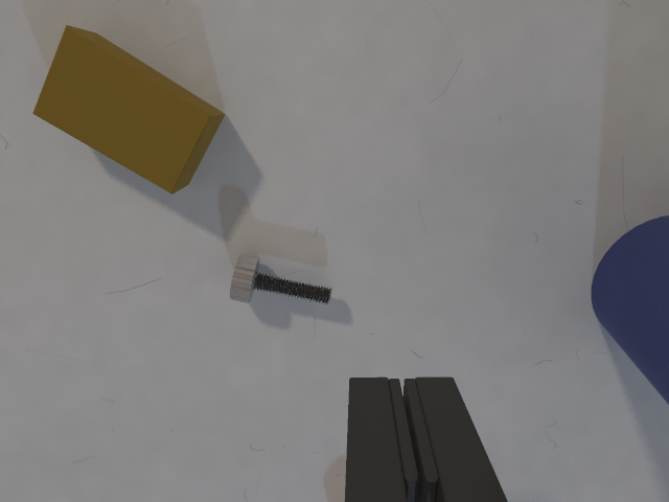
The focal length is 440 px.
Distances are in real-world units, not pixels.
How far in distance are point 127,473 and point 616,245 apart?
0.257m

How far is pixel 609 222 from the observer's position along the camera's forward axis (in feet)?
0.592

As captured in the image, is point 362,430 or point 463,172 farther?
point 463,172

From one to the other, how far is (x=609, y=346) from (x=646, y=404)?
40 mm

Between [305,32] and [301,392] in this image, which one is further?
[301,392]

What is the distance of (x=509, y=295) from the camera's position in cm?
19.2

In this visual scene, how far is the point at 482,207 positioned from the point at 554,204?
0.096ft

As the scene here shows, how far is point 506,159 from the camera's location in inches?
6.78

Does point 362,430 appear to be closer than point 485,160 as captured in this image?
Yes

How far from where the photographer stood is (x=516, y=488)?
8.99 inches

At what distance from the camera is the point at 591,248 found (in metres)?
0.184

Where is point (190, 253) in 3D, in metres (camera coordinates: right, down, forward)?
(-0.061, 0.001, 0.186)

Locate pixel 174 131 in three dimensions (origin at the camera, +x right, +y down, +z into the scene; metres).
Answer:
(-0.055, -0.041, 0.150)

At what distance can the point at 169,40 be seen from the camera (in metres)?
0.158

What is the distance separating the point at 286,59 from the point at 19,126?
10.7 cm

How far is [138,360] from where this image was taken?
0.203 metres

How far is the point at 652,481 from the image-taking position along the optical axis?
0.226 m
